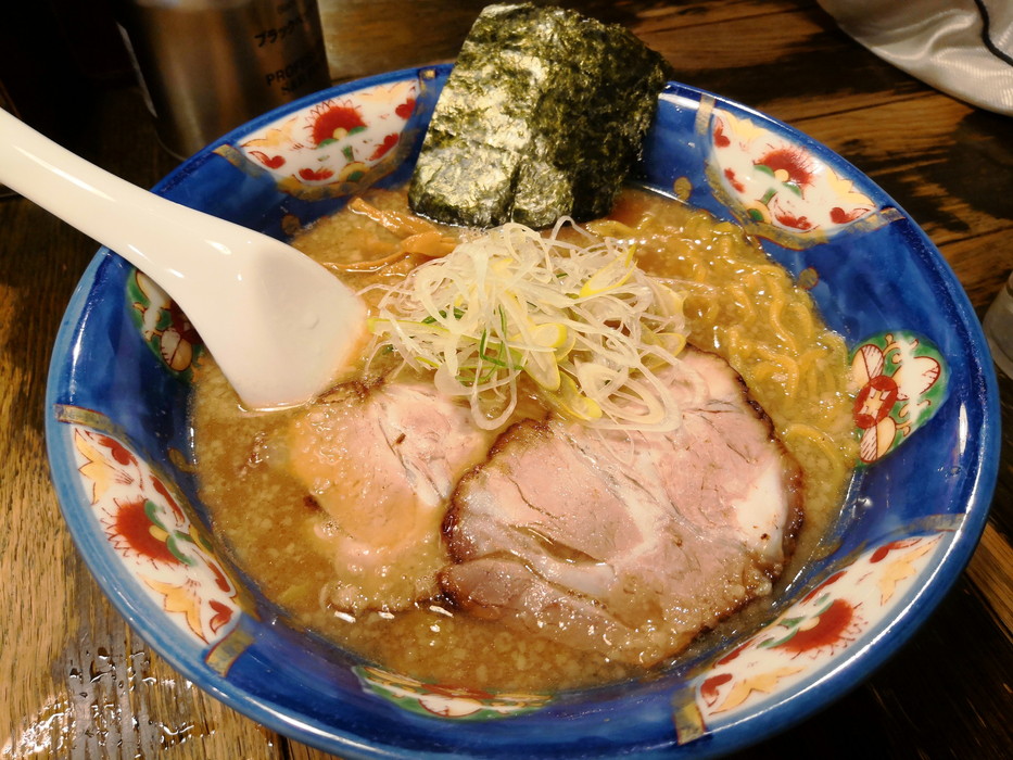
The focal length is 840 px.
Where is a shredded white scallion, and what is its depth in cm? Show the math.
Pixel: (541, 326)
Edges: (380, 300), (680, 350)
Size in the image = sqrt((680 - 380)^2 + (350 - 300)^2) = 304 px
Physical size: about 7.7 cm
Distance = focal length * physical size / size in the image = 840 * 7.7 / 304 = 21.3 cm
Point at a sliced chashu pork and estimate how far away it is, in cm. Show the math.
Pixel: (627, 523)
Edges: (441, 579), (796, 471)
Size in the image = sqrt((796 - 441)^2 + (579 - 471)^2) = 371 px
Physical size: about 8.3 cm
Distance = focal length * physical size / size in the image = 840 * 8.3 / 371 = 18.8 cm
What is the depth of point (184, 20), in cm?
24.6
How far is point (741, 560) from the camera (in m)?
0.183
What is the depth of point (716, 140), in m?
0.246
